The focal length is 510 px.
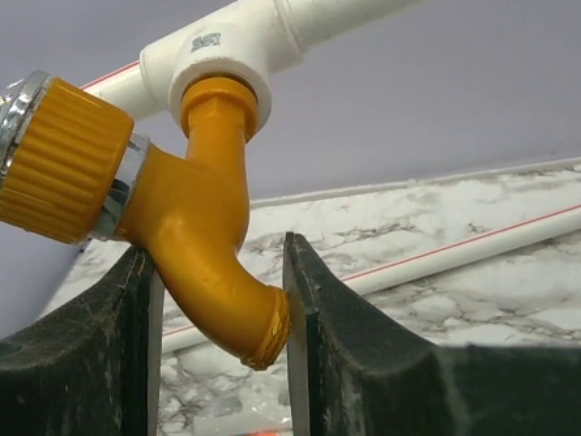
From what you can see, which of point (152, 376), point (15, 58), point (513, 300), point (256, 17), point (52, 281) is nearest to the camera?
point (152, 376)

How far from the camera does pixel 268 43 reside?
0.604ft

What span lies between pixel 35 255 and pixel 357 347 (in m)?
0.908

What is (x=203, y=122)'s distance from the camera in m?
0.153

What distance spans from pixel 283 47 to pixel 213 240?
3.84 inches

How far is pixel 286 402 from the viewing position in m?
0.508

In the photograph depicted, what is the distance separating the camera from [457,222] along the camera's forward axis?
61.1 centimetres

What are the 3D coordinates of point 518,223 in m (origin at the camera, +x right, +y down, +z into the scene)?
(0.239, 0.005, 0.561)

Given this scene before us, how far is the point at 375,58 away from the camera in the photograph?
0.584 meters

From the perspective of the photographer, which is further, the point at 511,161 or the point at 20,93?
the point at 511,161

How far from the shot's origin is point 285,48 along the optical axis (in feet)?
0.610

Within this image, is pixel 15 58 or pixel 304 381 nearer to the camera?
pixel 304 381

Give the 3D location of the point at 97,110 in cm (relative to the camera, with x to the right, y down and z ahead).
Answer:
(-4.3, -2.4, 11.0)

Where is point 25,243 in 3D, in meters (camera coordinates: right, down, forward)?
(-0.454, 0.045, 0.842)

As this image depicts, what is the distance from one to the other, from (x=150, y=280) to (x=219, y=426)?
0.461 metres

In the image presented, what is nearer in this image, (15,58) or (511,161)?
(511,161)

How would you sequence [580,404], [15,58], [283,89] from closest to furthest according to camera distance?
[580,404]
[283,89]
[15,58]

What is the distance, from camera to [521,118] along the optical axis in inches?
23.59

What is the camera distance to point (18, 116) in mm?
99

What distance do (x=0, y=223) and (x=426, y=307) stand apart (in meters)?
0.672

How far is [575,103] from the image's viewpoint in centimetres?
57.2

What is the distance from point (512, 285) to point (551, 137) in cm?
19.7

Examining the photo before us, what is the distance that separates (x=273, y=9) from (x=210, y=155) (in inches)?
2.98
